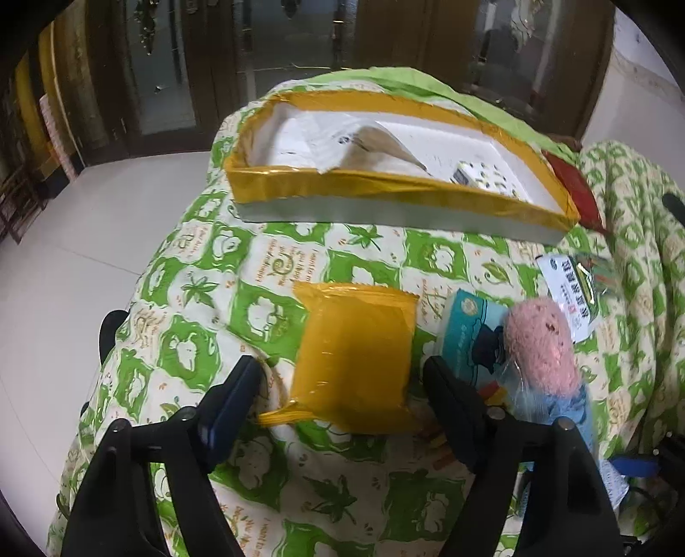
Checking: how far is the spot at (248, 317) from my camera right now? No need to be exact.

I'd say 14 cm.

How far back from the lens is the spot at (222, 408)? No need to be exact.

It's 8 cm away.

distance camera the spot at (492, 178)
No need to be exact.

Approximately 19 cm.

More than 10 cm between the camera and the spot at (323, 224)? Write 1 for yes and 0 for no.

1

